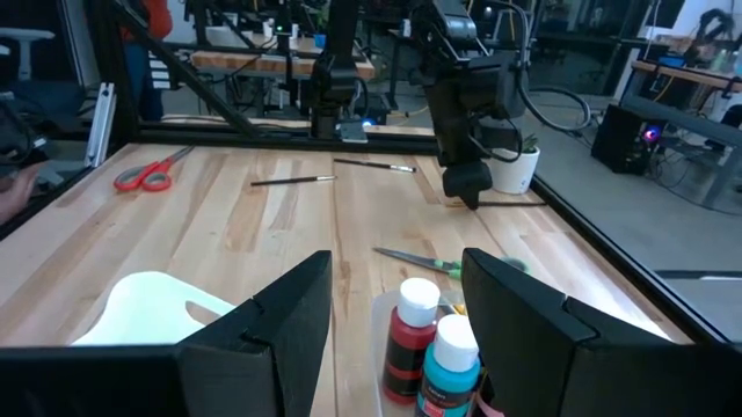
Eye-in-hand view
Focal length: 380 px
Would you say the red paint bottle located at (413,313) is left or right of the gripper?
right
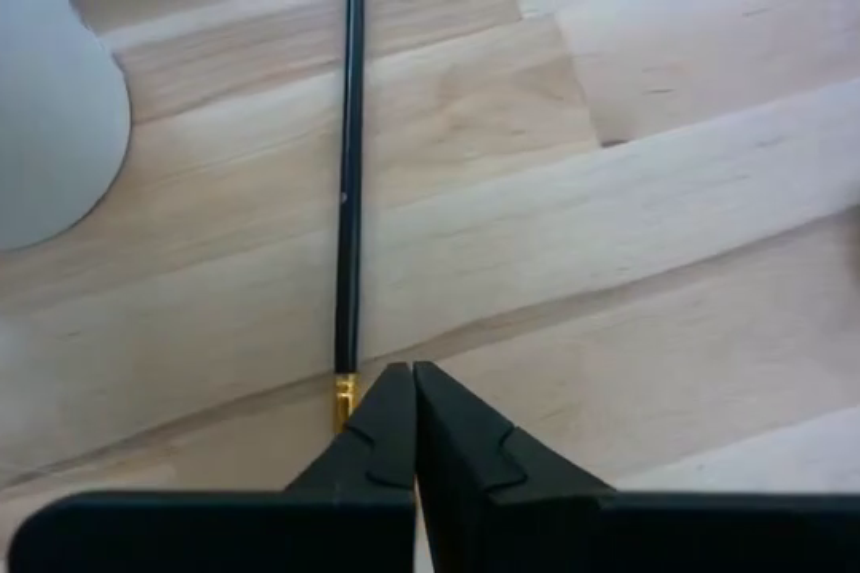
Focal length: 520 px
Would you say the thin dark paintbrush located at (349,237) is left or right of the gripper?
left
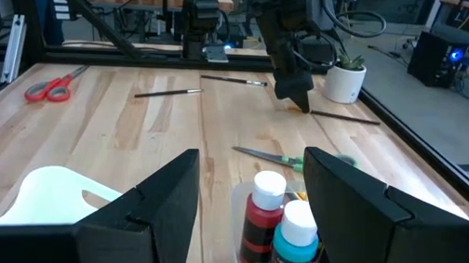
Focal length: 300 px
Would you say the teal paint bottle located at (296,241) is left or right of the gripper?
right
